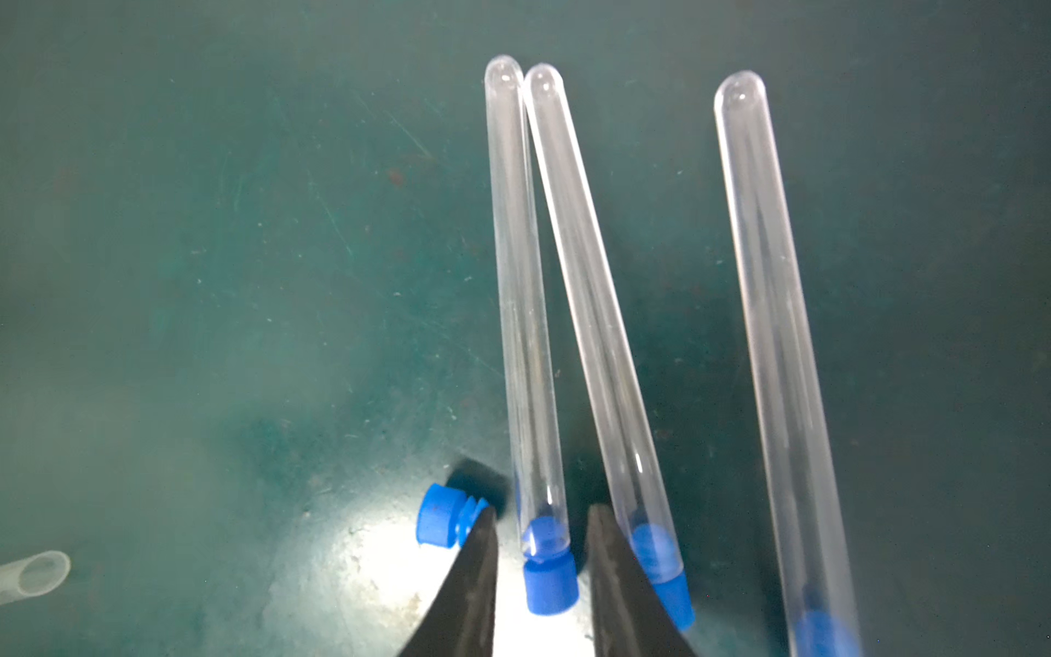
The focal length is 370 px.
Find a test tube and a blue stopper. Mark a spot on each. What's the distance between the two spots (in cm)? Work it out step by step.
Test tube: pixel (625, 441), depth ~ 11.1 cm
Blue stopper: pixel (552, 594), depth ~ 10.4 cm
Difference across the image ~ 4.4 cm
Depth difference = 11.1 - 10.4 = 0.7 cm
Total distance = sqrt(difference across the image**2 + depth difference**2) = sqrt(4.4**2 + 0.7**2) = 4.5 cm
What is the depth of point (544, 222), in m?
0.127
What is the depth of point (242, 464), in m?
0.146
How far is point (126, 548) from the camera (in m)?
0.155
